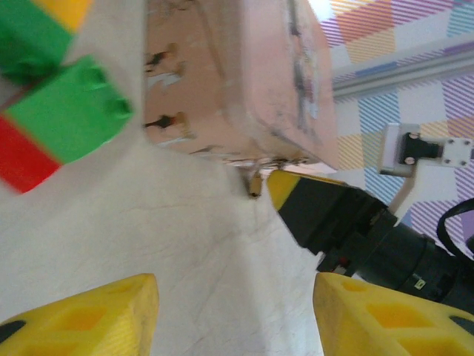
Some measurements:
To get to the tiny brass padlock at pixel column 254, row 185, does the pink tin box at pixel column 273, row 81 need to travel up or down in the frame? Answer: down
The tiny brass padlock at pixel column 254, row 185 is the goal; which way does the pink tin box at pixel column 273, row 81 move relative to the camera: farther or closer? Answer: farther
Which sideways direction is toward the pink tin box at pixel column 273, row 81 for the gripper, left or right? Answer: right
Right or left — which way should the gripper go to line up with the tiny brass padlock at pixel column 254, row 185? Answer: right
